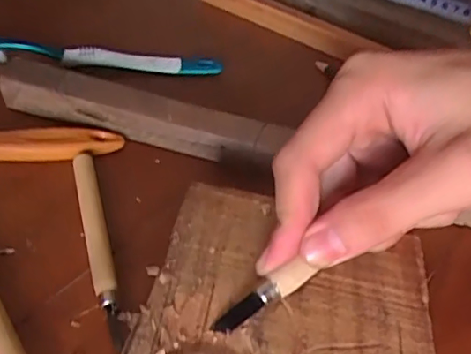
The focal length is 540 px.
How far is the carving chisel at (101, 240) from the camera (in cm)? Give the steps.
Edge pixels: (81, 153), (117, 351)
Physical span: about 10.5 cm
Span in the image = sqrt((117 - 81)^2 + (351 - 153)^2) = 201 px
Depth = focal length * physical span / span in the image = 540 * 10.5 / 201 = 28.2 cm
